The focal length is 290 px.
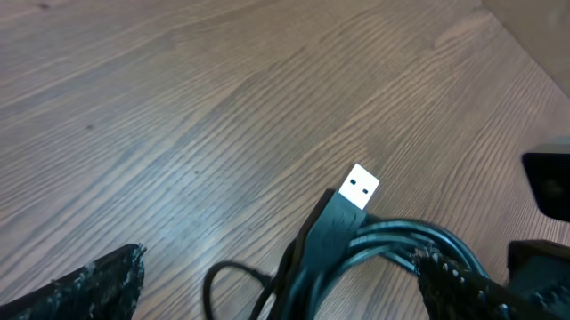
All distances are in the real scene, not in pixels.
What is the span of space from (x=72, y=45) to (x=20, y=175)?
0.145 m

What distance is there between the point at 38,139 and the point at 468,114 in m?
0.595

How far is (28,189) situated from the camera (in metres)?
0.249

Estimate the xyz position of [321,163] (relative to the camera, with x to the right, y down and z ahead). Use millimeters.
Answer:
(44, 3, 361)

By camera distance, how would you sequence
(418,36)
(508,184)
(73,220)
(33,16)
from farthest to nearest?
(418,36)
(508,184)
(33,16)
(73,220)

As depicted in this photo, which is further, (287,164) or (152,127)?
(287,164)

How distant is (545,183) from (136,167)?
0.316m

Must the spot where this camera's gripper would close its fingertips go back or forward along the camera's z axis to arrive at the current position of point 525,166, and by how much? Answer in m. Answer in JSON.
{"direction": "forward", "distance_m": 0.064}

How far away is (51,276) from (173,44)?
266 millimetres

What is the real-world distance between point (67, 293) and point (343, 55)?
441 mm

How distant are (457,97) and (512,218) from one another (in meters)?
0.215

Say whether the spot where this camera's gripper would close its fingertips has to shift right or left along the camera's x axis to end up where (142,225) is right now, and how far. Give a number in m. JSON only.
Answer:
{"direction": "left", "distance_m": 0.133}

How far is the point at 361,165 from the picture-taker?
0.381 m

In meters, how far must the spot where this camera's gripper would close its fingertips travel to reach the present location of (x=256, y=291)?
0.215

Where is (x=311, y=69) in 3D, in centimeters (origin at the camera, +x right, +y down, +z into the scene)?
(3.6, -12.8, 40.6)

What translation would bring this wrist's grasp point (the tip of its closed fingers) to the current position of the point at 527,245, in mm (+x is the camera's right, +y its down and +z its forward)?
(145, 17, 75)

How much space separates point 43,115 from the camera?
0.272 m

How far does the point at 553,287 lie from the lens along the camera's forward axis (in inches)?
5.34

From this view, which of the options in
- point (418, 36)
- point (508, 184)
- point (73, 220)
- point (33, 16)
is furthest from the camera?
point (418, 36)

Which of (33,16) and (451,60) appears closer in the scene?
(33,16)

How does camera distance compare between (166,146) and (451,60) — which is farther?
(451,60)

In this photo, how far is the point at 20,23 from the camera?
29.3 centimetres

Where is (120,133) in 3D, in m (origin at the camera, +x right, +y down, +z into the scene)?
(-0.167, -0.027, 0.291)

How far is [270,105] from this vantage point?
363 mm

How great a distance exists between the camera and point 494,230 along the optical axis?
1.399ft

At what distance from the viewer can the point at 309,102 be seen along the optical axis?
38.6cm

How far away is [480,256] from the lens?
1.314 ft
